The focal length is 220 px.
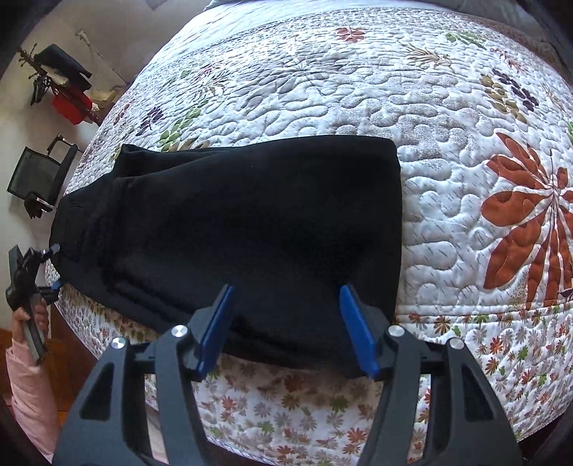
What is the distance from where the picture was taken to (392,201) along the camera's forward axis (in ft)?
0.42

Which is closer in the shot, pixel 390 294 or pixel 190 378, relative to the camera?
pixel 190 378

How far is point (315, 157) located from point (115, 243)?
217 millimetres

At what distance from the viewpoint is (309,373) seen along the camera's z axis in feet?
0.41

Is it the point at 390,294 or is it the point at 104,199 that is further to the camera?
the point at 104,199

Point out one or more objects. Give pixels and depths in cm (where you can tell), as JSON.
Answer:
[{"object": "black chair", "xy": [39, 175]}, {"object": "pink sleeve", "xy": [28, 387]}, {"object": "floral quilt", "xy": [447, 143], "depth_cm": 13.3}]

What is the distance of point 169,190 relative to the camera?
165 mm

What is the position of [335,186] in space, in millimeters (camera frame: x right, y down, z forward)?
(29, -31, 133)

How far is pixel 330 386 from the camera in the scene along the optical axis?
0.12m

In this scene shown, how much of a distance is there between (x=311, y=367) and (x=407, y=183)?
142mm

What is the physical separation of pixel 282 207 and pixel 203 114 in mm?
212

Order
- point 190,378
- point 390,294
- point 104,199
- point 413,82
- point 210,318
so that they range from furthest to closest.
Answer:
1. point 104,199
2. point 413,82
3. point 390,294
4. point 210,318
5. point 190,378

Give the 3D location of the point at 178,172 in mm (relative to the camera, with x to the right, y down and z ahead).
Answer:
(-93, -54, 166)

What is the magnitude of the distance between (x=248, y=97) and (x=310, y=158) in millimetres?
159

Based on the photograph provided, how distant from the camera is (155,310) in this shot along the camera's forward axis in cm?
16.0

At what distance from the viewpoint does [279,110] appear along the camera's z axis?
0.20m

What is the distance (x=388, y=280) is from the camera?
0.402 feet

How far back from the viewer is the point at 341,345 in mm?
114
